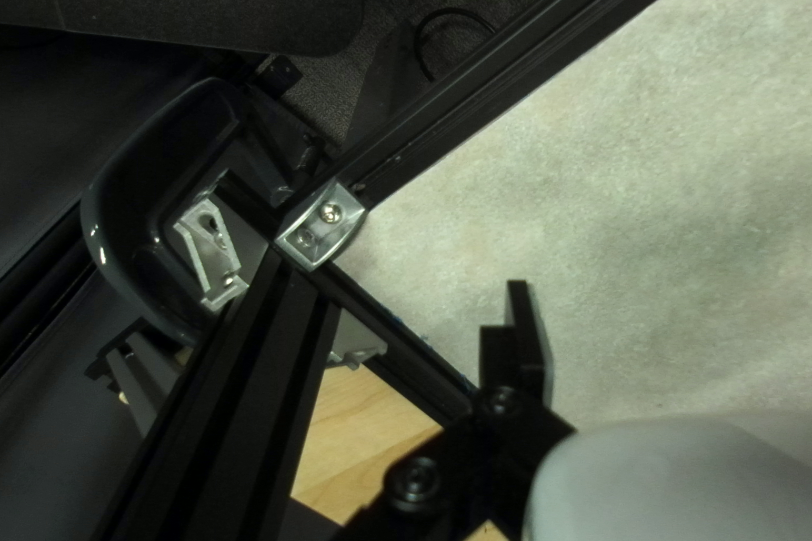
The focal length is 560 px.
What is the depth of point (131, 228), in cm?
22.6
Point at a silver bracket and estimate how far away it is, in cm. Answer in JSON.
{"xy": [321, 223], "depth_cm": 22.6}
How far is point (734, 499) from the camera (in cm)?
6.9
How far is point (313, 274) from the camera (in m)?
0.23
